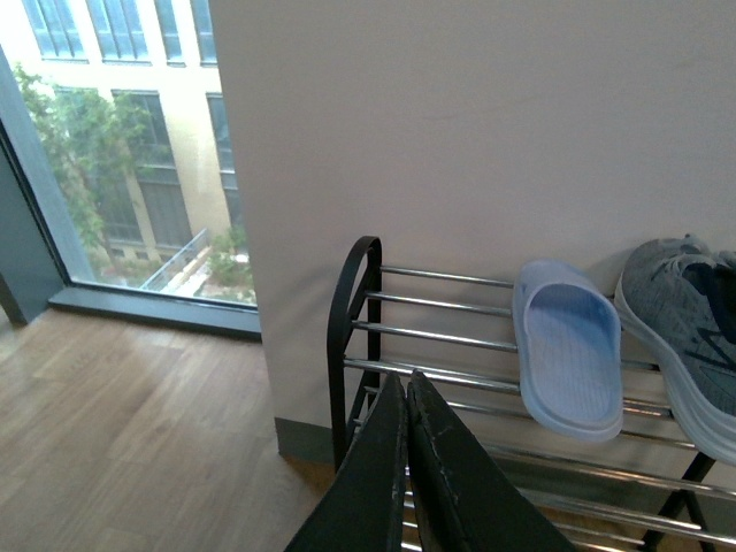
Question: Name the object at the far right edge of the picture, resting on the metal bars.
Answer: A grey sneaker

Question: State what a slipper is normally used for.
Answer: A slipper is normally worn on the foot for comfort, especially indoors.

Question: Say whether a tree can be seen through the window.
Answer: Yes, a green tree is visible outside the window.

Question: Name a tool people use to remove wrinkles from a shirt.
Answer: A clothes iron

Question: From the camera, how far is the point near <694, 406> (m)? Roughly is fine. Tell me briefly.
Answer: The depth is 0.34 m.

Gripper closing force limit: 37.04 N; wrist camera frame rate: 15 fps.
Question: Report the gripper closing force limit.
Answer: The gripper closing force limit is 37.04 N.

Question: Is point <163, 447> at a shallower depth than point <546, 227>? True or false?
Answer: false

